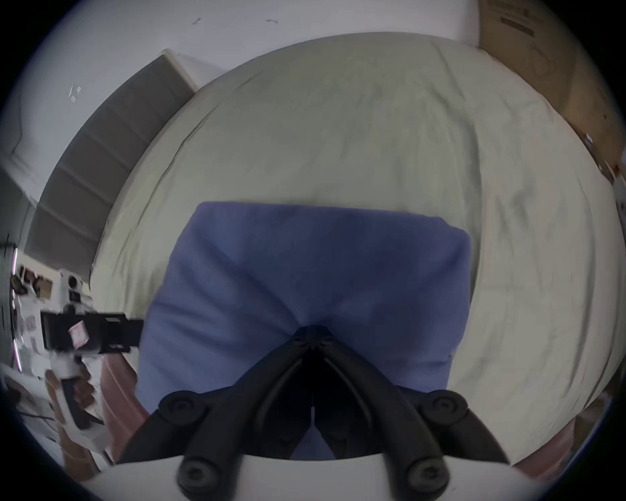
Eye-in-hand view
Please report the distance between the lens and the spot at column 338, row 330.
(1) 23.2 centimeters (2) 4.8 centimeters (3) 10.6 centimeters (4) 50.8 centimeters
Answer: 3
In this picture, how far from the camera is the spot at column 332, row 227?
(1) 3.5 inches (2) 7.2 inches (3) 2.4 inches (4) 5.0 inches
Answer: 4
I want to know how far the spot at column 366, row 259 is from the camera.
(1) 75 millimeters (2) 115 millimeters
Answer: 2
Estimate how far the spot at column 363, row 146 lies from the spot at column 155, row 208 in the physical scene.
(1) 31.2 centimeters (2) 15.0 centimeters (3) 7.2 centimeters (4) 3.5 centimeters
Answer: 1
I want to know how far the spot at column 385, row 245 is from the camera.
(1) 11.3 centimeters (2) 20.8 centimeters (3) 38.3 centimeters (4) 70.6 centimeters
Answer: 1
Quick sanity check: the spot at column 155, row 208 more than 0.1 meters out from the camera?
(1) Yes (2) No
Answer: 1
